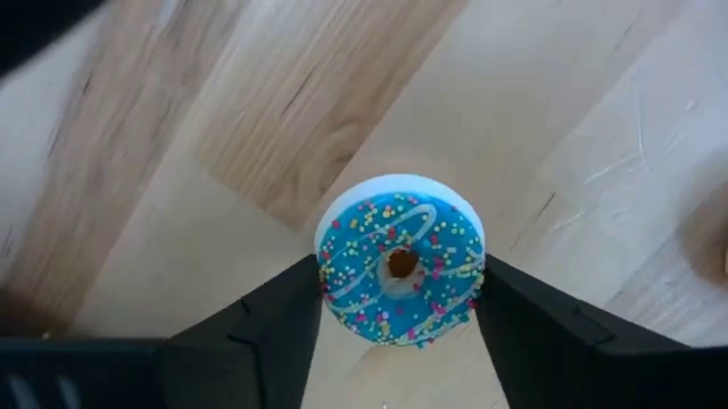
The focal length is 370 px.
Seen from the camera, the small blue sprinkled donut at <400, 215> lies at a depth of 8.9cm.
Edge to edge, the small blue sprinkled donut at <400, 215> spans 4.2cm.
